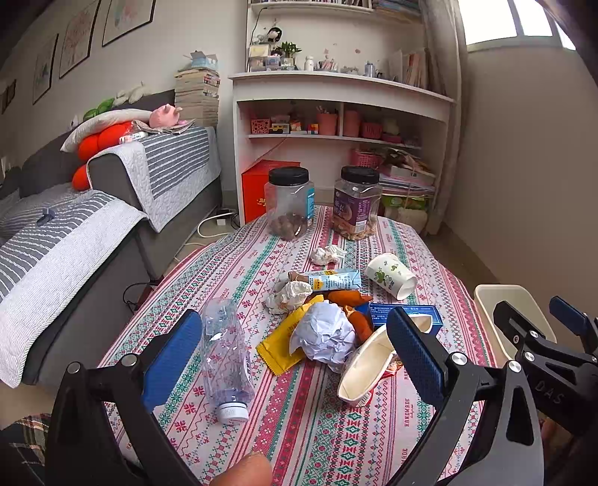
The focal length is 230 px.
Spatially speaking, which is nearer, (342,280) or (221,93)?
(342,280)

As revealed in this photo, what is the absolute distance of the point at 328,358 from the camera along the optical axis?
0.265 m

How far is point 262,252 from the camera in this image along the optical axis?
521 millimetres

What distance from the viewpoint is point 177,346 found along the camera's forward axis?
3.19 inches

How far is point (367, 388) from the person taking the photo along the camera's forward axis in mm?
176

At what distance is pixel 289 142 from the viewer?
1269 mm

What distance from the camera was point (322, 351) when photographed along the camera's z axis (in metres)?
0.261

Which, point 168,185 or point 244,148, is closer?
point 168,185

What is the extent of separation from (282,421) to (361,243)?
431 mm

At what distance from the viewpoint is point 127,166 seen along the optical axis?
0.513 m

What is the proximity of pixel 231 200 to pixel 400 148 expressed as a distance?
3.530ft

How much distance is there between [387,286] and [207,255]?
389 millimetres

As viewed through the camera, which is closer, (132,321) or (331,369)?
(331,369)

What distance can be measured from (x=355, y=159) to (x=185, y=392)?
128.7cm

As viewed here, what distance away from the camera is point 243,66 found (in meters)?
0.981

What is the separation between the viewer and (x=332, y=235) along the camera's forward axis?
0.577 m

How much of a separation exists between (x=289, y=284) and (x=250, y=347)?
0.111 metres

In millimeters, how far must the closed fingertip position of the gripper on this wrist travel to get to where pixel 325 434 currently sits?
192

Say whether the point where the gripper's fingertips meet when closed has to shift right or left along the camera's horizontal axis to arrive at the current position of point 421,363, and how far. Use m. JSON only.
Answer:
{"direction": "right", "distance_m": 0.049}

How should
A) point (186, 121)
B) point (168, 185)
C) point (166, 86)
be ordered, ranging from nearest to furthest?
point (168, 185) → point (186, 121) → point (166, 86)

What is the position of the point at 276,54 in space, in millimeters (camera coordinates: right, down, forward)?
(-104, -1087, 956)

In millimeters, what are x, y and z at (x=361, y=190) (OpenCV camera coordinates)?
(151, -129, 493)

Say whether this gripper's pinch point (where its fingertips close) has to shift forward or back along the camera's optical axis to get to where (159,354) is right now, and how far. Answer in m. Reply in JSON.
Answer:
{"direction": "back", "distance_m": 0.063}

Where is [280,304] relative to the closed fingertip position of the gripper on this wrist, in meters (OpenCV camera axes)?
(-0.021, 0.053, 0.218)

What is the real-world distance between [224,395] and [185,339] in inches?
6.41

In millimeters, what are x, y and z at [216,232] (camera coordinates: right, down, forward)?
(-397, -76, 1122)

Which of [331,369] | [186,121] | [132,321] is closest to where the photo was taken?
[331,369]
